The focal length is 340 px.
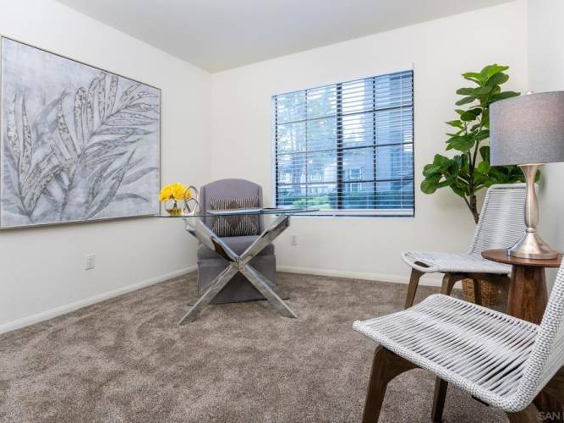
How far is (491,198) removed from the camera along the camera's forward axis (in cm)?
221

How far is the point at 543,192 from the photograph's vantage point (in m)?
2.43

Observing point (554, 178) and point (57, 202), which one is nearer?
point (554, 178)

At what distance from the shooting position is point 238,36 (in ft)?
11.2

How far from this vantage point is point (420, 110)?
325 centimetres

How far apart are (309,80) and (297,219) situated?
1.55 metres

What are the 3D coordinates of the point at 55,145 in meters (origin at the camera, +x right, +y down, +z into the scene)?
(-1.74, -0.50, 2.66)

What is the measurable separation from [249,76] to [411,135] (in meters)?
2.05

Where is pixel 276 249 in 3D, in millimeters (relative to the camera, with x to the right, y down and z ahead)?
(-58, 455, 4071)

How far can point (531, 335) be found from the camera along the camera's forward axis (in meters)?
1.00

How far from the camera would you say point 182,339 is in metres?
2.13

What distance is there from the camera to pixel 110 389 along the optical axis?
160 centimetres

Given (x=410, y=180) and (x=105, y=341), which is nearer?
(x=105, y=341)

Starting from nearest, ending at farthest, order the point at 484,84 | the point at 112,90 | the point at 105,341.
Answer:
the point at 105,341
the point at 484,84
the point at 112,90

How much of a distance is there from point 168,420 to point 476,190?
2635 mm

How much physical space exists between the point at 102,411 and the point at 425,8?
11.8ft

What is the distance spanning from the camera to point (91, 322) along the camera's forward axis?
97.2 inches

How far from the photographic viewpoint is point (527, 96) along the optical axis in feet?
4.55

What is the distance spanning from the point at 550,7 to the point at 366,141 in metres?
1.73

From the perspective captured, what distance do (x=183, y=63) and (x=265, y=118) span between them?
3.64ft

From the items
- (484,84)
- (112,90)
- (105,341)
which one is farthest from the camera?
(112,90)

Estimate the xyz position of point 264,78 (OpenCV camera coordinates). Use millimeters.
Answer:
(-208, -1575, 4064)

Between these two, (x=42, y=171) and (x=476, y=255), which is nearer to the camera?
(x=476, y=255)
